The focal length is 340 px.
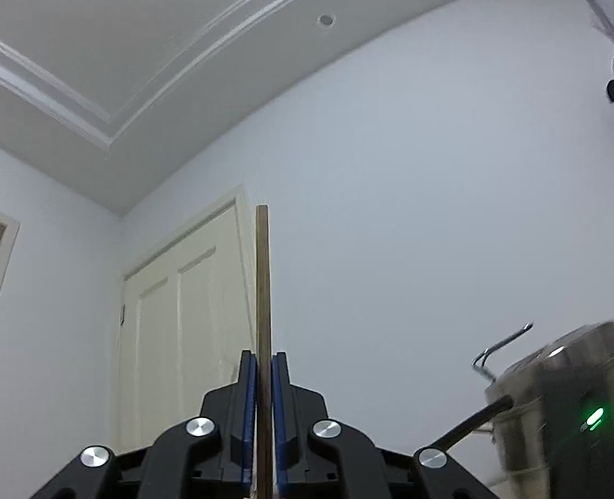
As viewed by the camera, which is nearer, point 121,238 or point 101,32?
point 101,32

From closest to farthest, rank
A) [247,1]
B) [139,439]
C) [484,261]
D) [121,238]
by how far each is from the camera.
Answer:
[484,261] → [139,439] → [247,1] → [121,238]

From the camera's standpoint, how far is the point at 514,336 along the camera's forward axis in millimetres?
529

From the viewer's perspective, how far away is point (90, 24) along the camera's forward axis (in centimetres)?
110.6

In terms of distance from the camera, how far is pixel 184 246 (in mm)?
1528

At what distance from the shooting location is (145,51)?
133.0 cm

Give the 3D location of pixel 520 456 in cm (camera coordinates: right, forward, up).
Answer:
(33.4, 37.1, -29.5)

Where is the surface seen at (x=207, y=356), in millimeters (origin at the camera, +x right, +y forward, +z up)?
(-358, 1167, -390)

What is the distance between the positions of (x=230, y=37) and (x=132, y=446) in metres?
1.901

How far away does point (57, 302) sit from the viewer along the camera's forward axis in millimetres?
1346

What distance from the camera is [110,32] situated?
118.5 cm

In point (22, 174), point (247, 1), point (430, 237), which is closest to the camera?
point (430, 237)

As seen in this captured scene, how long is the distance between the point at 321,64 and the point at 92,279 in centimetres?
166.1

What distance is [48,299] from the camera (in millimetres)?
1303

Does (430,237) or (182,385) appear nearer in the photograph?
(430,237)

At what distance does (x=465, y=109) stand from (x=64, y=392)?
6.522ft

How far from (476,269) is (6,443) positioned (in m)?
1.759

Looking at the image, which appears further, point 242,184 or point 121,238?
point 121,238

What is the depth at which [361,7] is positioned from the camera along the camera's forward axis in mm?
1334

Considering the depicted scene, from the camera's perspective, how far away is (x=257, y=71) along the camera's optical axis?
1.520 meters

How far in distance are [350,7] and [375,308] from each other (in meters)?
1.371

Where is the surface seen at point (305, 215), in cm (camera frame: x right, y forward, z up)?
(-0.5, 121.0, 12.1)

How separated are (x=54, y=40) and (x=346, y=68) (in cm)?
143.2
